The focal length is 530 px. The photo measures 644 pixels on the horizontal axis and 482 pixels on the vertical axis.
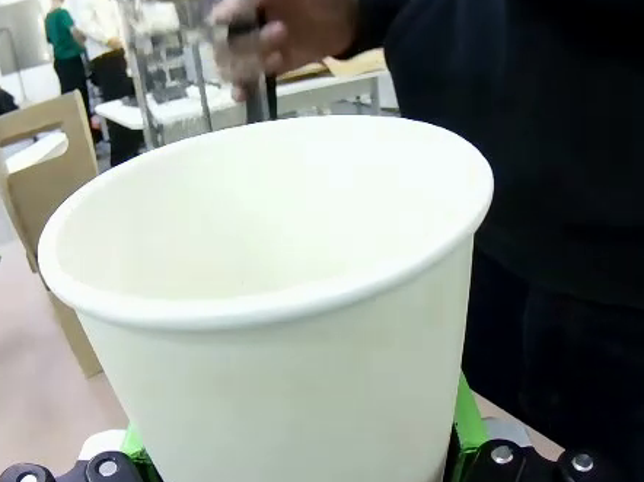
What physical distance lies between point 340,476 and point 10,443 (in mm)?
378

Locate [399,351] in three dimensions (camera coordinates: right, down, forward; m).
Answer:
(0.012, 0.017, 0.078)

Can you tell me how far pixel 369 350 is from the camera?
74 millimetres

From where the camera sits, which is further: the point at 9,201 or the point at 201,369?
the point at 9,201

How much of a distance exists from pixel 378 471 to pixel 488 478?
25 mm

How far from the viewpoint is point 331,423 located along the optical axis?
0.260 ft

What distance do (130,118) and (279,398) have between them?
1.614 m

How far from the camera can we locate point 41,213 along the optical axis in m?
0.429

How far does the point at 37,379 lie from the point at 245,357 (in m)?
0.442

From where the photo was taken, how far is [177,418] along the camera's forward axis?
8.0 centimetres

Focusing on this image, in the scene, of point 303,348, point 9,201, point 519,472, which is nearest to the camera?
point 303,348

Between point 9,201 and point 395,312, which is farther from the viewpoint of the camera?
point 9,201

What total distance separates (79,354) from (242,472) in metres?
0.398

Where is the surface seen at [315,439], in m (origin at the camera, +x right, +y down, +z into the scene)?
(-0.001, 0.031, 0.080)

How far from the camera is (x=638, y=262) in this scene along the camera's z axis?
285mm

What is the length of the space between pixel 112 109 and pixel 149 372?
1809 mm

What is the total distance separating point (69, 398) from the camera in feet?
1.298

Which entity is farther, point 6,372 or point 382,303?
point 6,372

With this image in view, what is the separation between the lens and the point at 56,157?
1.417 feet

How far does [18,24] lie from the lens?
514.9 centimetres

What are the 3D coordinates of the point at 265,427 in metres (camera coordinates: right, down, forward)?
(-0.008, 0.029, 0.077)

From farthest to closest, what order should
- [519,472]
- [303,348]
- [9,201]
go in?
1. [9,201]
2. [519,472]
3. [303,348]

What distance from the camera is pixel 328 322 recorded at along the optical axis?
69mm
